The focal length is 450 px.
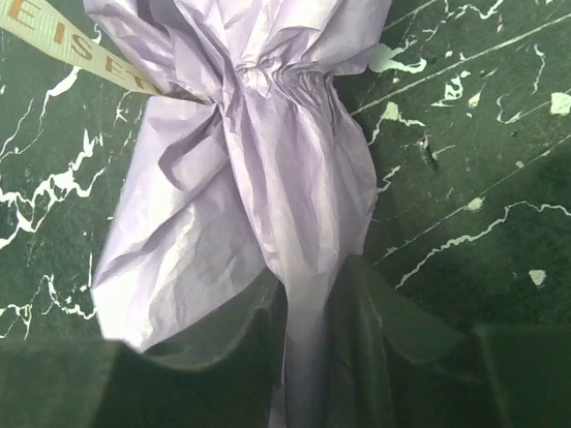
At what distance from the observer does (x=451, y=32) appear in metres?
0.13

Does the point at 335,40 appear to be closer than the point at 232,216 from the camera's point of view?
Yes

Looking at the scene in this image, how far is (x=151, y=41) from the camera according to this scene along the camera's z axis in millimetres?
143

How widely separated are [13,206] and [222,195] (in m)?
0.19

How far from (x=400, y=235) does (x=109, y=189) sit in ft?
0.48

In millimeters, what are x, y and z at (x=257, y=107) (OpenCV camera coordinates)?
(-7, -28, 119)

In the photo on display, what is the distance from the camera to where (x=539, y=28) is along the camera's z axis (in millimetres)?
118

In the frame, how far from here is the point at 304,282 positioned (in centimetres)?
11.6

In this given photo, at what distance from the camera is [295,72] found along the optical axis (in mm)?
120

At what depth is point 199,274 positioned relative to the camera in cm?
13.9

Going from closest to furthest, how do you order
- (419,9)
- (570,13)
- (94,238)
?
(570,13)
(419,9)
(94,238)

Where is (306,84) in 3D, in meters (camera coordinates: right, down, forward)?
(0.006, -0.035, 0.122)

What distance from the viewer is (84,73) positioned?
0.23 metres

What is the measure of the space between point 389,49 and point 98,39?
0.15 metres

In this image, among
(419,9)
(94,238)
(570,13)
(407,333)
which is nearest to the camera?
(407,333)

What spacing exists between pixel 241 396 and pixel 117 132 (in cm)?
17.7

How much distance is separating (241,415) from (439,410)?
1.30 inches

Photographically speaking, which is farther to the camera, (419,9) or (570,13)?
(419,9)

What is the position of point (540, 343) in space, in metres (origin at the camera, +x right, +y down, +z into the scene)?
(0.019, 0.010, 0.032)

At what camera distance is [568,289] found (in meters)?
0.12

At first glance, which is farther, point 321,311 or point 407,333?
point 321,311

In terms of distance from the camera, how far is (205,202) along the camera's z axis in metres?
0.14

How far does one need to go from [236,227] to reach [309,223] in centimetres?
3.2
